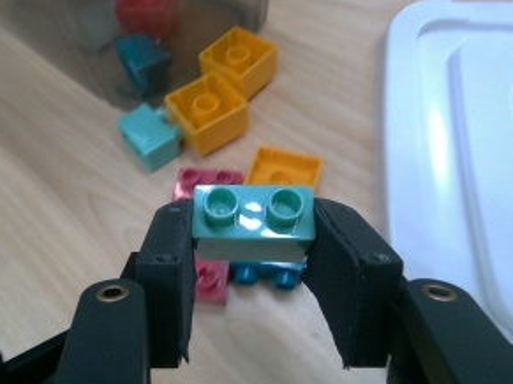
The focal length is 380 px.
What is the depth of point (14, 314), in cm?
17.1
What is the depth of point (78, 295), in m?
0.172
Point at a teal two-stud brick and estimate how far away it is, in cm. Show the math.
Position in the image: (251, 212)
Opposite edges: (252, 185), (252, 259)
Apparent size = 259 - 185 = 74 px
True size ≈ 2.0 cm
Depth = focal length * true size / apparent size = 380 * 2.0 / 74 = 10.3 cm
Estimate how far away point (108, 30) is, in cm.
17.0
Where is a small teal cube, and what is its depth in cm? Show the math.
Position in the image: (150, 136)
Opposite edges: (133, 110), (172, 159)
Apparent size = sqrt((172 - 133)^2 + (159 - 110)^2) = 63 px
True size ≈ 3.5 cm
Depth = focal length * true size / apparent size = 380 * 3.5 / 63 = 21.1 cm
